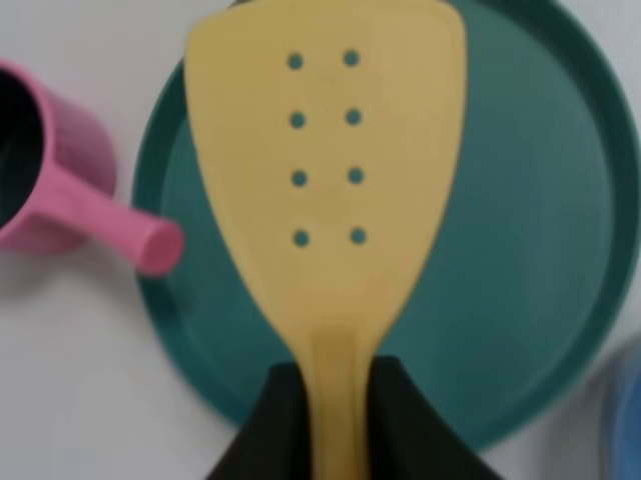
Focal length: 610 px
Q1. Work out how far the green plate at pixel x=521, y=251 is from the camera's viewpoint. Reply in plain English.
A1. 0.280 meters or so.

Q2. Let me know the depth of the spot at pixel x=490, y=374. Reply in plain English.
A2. The camera is 0.273 meters from the spot at pixel x=490, y=374.

